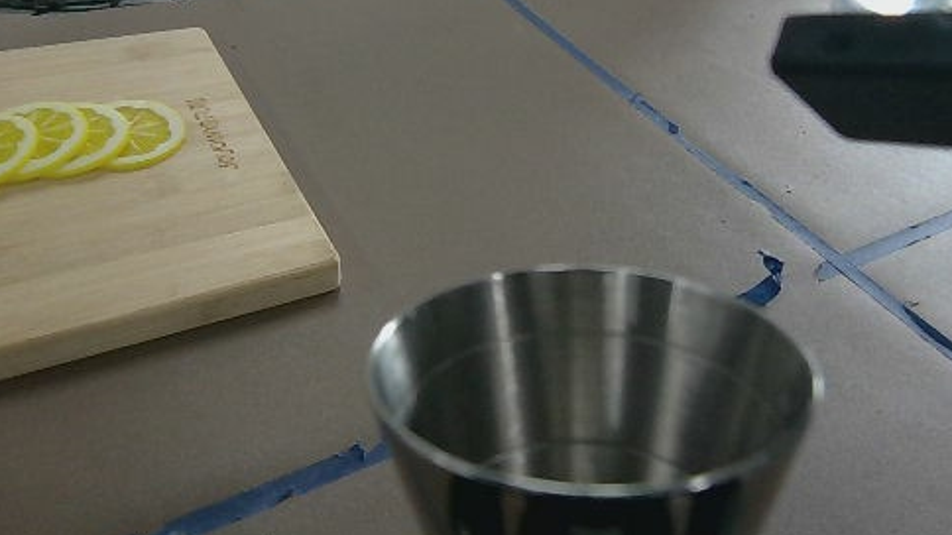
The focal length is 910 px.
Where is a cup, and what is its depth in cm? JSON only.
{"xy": [595, 427], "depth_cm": 17.4}
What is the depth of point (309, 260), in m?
0.400
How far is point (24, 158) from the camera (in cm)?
42.0
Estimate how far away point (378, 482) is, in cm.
33.1
